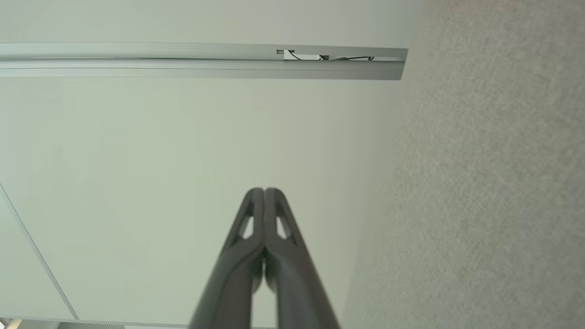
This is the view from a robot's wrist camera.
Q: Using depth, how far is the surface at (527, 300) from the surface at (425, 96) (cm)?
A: About 19.0cm, straight-line.
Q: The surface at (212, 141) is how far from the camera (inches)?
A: The surface at (212, 141) sits about 29.0in away.
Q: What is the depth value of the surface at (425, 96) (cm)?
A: Close to 30.2cm.
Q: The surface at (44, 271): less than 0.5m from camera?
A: No
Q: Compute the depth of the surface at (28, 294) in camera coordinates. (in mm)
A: Estimated at 1029mm.
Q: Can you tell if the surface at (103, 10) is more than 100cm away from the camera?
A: No
